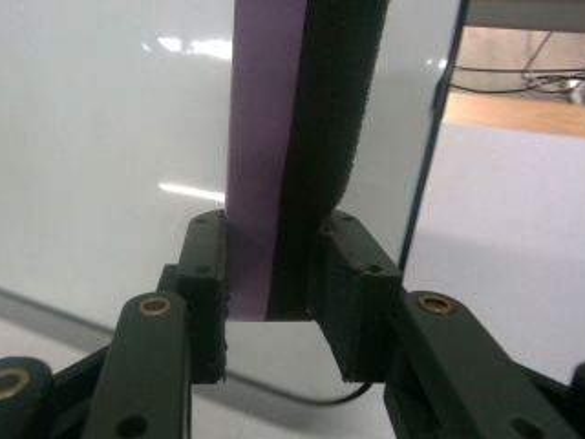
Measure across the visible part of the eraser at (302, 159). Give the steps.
Actual size ≈ 2.7 cm
Edge pixels: (229, 156), (351, 162)
Apparent size = √((351 − 229)² + (162 − 156)²) = 122 px
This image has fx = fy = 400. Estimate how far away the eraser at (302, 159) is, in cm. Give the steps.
Distance from the camera = focal length × actual size / apparent size = 400 × 2.7 / 122 = 8.9 cm
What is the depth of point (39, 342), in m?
0.247
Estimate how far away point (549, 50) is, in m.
1.806
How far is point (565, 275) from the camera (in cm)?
25.1
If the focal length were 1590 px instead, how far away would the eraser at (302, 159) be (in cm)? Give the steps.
Distance from the camera = focal length × actual size / apparent size = 1590 × 2.7 / 122 = 35.2 cm
